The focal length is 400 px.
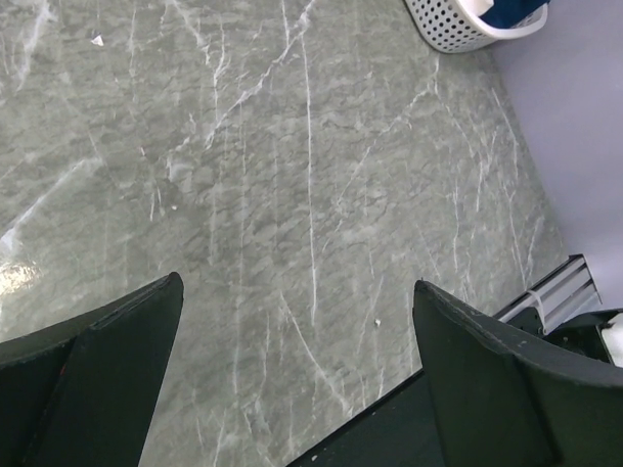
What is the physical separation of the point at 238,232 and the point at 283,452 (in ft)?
0.675

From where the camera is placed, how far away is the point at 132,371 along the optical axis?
10.9 cm

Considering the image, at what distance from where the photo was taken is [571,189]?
0.652 metres

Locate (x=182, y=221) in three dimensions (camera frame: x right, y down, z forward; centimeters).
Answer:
(-11.4, -1.1, 35.5)

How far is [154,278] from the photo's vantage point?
0.334 m

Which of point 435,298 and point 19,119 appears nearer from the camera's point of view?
point 435,298

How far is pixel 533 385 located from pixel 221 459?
33.1 centimetres

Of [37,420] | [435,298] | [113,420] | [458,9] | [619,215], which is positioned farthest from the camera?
[619,215]

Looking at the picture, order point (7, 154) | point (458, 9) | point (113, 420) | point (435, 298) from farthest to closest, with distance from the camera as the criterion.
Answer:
point (458, 9), point (7, 154), point (435, 298), point (113, 420)

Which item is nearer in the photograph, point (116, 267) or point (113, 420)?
point (113, 420)

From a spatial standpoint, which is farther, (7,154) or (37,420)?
(7,154)

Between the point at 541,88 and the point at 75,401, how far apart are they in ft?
2.454

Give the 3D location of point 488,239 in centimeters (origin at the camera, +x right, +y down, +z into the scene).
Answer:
(25.1, 0.9, 56.5)

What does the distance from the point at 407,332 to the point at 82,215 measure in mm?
350

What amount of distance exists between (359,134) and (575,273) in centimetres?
46.6

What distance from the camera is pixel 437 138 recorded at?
0.552 m

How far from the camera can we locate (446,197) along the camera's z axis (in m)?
0.538

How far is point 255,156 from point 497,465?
359 mm

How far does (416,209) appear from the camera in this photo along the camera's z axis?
504mm

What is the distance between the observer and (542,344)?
0.090 metres

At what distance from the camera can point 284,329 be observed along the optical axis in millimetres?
383

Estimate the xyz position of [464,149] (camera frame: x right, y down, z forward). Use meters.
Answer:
(0.222, -0.121, 0.577)

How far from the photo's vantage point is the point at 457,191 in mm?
551
